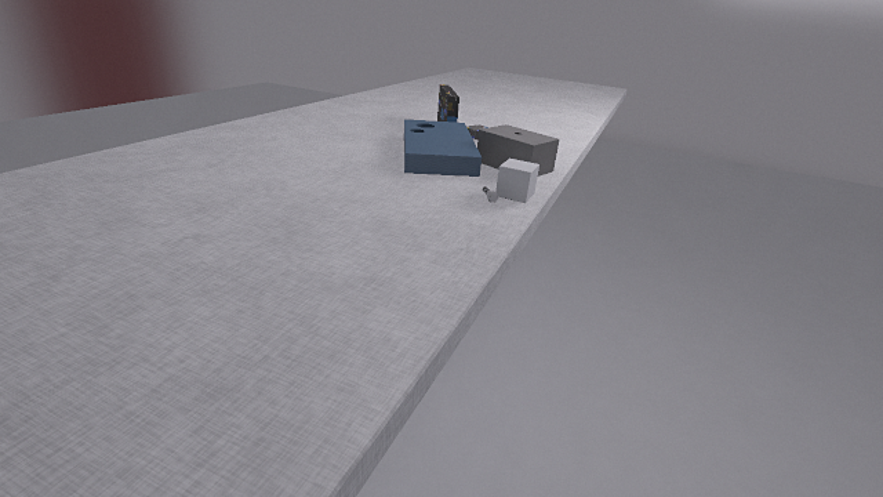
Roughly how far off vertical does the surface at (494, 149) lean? 0°
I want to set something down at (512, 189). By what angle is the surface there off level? 90°
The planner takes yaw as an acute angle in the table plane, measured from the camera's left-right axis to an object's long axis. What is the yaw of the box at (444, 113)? 83°
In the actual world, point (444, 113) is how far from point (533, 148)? 28.0 centimeters
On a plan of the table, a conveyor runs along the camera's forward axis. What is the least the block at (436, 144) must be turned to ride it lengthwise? 7°
